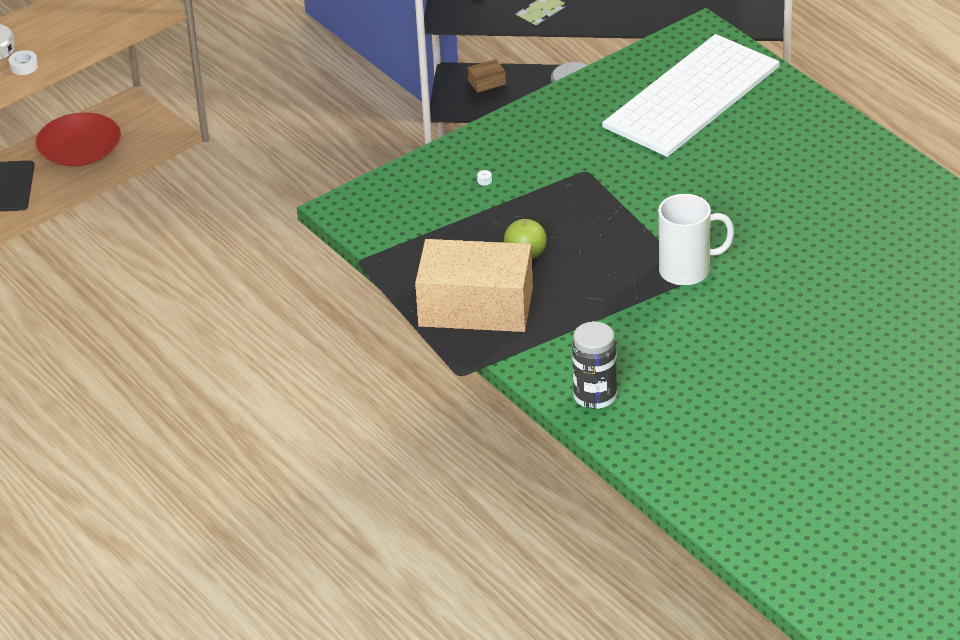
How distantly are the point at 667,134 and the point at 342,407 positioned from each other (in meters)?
0.92

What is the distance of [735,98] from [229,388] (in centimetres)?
113.8

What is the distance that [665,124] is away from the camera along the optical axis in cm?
479.1

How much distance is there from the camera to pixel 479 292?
14.463 feet

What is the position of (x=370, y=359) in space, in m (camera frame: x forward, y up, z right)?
(5.461, -0.072, -0.198)

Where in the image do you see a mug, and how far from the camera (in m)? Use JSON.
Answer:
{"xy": [687, 238], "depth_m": 4.455}

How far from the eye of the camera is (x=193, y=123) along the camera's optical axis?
6.03m

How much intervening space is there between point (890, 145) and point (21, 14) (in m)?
1.88

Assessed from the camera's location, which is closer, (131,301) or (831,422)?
(831,422)

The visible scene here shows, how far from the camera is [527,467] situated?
5.23 m

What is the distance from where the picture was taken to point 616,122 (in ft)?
15.76

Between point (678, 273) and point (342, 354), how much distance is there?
1124mm

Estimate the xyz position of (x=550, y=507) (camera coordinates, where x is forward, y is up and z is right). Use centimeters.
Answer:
(515.0, -32.0, 12.0)

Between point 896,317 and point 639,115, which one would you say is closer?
point 896,317

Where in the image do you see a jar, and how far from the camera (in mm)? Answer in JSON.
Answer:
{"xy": [594, 365], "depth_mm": 4254}

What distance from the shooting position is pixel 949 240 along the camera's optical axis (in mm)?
4569

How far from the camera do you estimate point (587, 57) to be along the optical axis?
614.0 cm

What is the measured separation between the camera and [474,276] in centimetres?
441.7

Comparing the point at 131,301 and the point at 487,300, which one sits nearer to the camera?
the point at 487,300
